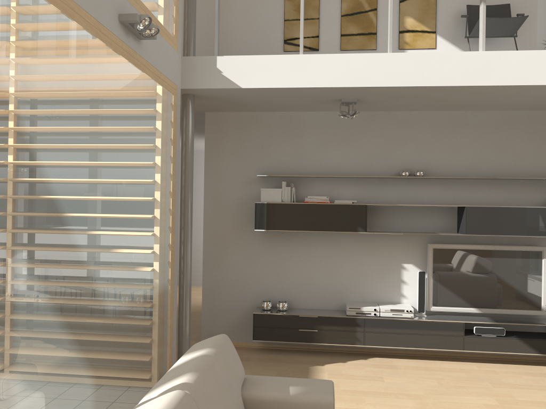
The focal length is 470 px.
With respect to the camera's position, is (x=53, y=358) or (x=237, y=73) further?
(x=237, y=73)

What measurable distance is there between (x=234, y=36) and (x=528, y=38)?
323cm

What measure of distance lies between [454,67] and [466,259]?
208 centimetres

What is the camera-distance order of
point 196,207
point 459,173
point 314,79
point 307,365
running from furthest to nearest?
point 196,207 > point 459,173 > point 307,365 > point 314,79

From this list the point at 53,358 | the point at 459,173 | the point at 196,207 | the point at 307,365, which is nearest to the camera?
the point at 53,358

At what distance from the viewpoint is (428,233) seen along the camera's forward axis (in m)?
4.94

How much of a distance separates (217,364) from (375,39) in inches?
164

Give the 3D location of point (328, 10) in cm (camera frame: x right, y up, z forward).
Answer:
(63, 219, 535)

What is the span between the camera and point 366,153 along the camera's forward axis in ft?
17.4

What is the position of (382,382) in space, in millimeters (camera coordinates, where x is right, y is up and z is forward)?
(1014, -1653, 4396)

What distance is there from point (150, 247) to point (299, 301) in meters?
2.22

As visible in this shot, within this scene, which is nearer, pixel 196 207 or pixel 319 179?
pixel 319 179

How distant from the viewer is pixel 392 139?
17.3ft

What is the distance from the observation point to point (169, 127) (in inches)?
162

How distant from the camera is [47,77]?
2.30m

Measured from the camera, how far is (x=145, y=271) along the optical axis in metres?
3.61

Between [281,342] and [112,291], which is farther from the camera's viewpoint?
[281,342]

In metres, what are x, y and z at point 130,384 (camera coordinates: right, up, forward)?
(-1.02, -1.28, 3.36)

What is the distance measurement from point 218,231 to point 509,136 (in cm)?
338

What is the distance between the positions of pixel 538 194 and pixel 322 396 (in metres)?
3.76

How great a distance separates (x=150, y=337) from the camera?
3734 mm

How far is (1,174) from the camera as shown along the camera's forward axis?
1989 mm

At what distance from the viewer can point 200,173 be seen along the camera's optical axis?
9393 millimetres
